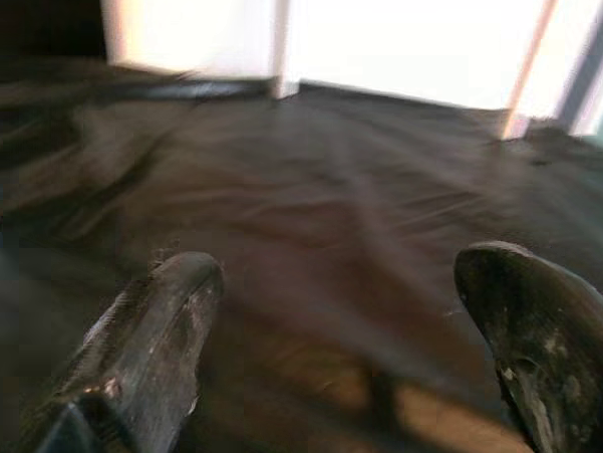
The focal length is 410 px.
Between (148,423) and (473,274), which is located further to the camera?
(473,274)

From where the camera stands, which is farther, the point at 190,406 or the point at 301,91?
the point at 301,91

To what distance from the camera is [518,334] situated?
0.076 metres

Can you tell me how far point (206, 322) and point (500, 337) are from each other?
62 mm

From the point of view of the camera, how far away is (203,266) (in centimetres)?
8.7

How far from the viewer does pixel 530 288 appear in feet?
0.242

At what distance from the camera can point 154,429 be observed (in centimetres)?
6.8

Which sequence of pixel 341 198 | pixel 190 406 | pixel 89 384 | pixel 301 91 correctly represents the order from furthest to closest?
pixel 301 91 → pixel 341 198 → pixel 190 406 → pixel 89 384

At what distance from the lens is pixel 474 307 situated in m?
0.092

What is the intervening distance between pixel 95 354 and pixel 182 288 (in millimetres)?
19

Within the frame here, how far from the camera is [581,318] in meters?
0.064

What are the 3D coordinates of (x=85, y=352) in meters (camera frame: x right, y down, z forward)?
(-0.033, 0.019, 0.063)

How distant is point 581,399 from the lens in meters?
0.062

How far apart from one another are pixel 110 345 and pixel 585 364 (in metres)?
0.073

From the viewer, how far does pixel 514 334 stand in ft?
0.253

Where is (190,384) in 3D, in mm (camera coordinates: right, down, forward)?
(-22, 31, 80)

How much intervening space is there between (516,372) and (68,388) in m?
0.076

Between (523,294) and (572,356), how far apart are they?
1.4cm

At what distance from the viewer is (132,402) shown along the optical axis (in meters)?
0.061

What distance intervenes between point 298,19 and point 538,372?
666 mm

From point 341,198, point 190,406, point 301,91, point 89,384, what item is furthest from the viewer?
point 301,91

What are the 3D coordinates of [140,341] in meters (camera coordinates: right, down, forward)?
(-0.025, 0.018, 0.063)
